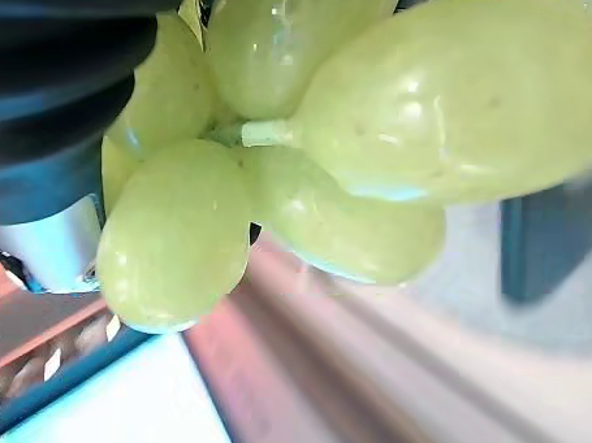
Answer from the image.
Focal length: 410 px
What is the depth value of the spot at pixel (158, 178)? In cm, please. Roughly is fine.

7cm

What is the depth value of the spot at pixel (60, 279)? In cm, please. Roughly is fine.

7cm

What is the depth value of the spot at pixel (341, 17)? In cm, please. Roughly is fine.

7cm

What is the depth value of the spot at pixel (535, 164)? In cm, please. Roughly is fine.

5cm

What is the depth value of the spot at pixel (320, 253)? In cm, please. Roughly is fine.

9cm

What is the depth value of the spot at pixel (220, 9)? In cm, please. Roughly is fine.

7cm

